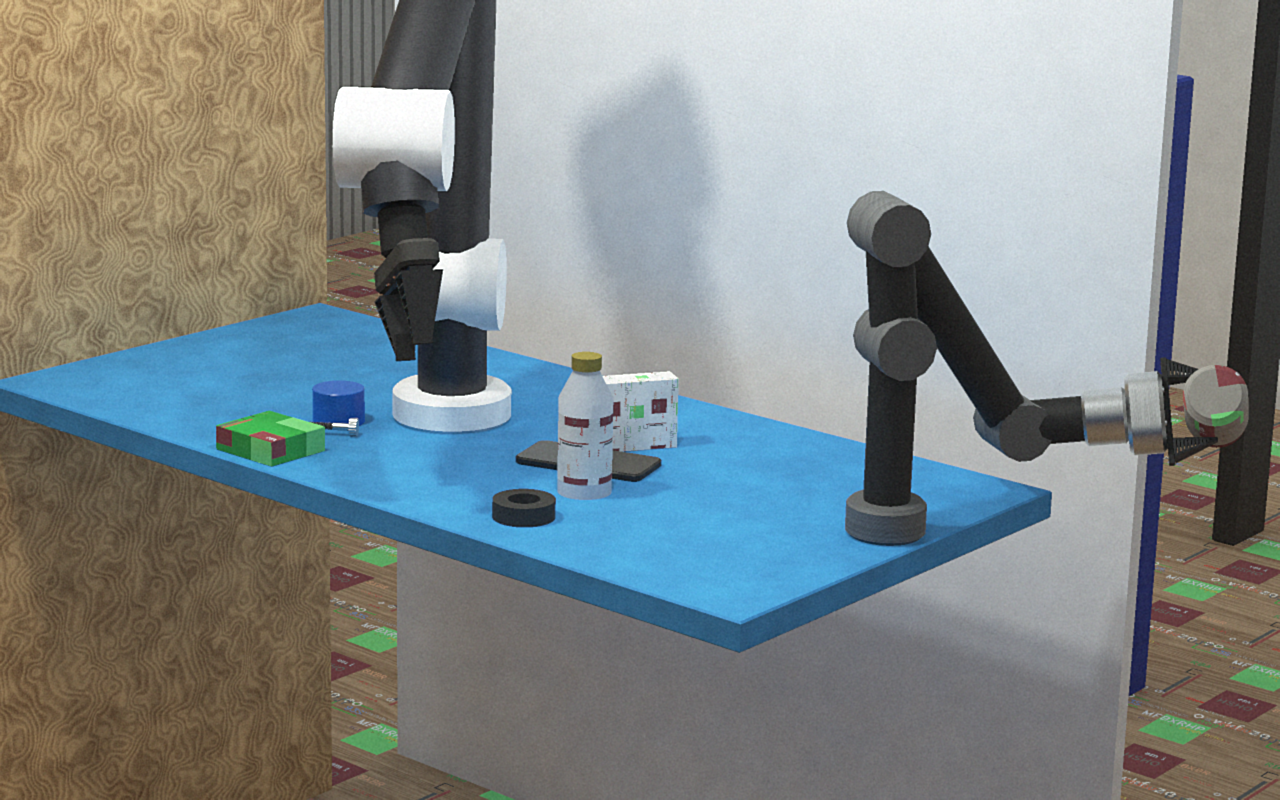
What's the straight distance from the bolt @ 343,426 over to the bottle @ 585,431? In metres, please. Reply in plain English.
Around 0.33 metres.
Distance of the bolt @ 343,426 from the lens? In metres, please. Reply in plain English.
That's 2.88 metres.
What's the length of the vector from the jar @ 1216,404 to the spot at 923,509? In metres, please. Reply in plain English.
It's about 0.31 metres.
